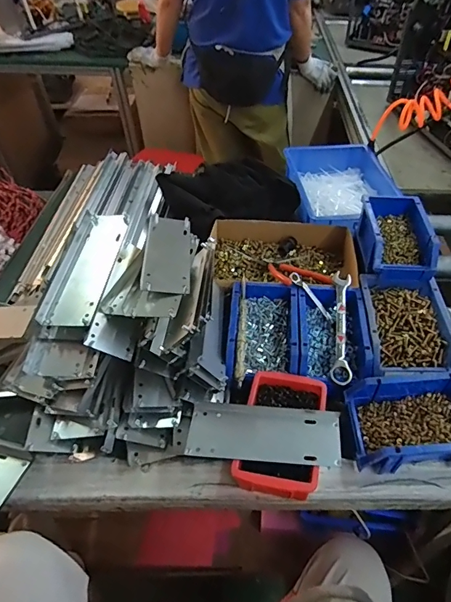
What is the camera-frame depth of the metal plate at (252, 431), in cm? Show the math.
Edge pixels: (188, 428), (340, 440)
Physical size across the line of sight ≈ 18.3 cm
Size in the image = sqrt((340 - 188)^2 + (440 - 428)^2) = 152 px
Focal length ≈ 400 px
Distance = focal length * physical size / size in the image = 400 * 18.3 / 152 = 48.2 cm
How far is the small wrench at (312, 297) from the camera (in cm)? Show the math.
Edge pixels: (290, 273), (333, 320)
Physical size across the line of sight ≈ 10.0 cm
Size in the image = sqrt((333 - 290)^2 + (320 - 273)^2) = 64 px
Distance = focal length * physical size / size in the image = 400 * 10.0 / 64 = 62.5 cm
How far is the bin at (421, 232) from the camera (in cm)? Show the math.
Edge pixels: (398, 197), (398, 280)
Physical size across the line of sight ≈ 14.3 cm
Size in the image = 280 - 197 = 83 px
Distance = focal length * physical size / size in the image = 400 * 14.3 / 83 = 68.9 cm
